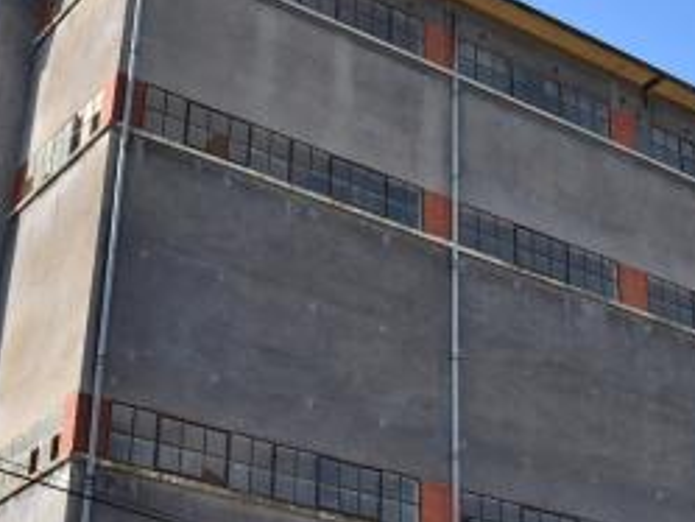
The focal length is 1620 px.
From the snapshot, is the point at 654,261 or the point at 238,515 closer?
the point at 238,515

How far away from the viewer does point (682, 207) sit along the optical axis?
37794 millimetres

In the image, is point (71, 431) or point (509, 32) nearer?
point (71, 431)

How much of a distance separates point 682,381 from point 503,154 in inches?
252

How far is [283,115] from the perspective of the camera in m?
31.5

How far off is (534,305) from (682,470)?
193 inches

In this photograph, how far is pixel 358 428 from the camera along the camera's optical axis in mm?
29648

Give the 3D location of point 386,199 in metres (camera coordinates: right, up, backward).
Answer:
(0.79, 1.22, -32.22)

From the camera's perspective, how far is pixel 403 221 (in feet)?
106

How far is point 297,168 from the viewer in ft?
102

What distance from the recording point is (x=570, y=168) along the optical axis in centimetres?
3588

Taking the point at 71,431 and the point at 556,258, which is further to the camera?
the point at 556,258

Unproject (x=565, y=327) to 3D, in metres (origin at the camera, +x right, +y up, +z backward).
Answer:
(4.56, -1.41, -33.70)

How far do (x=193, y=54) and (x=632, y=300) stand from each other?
11279 mm

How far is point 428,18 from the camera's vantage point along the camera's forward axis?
34968mm

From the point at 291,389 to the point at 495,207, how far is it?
721 centimetres

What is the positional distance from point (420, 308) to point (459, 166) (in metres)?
3.76

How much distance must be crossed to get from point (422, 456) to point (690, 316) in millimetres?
9255

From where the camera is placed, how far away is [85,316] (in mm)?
27676

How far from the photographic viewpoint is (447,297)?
1262 inches

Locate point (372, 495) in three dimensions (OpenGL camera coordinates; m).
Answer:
(0.47, -4.23, -29.32)
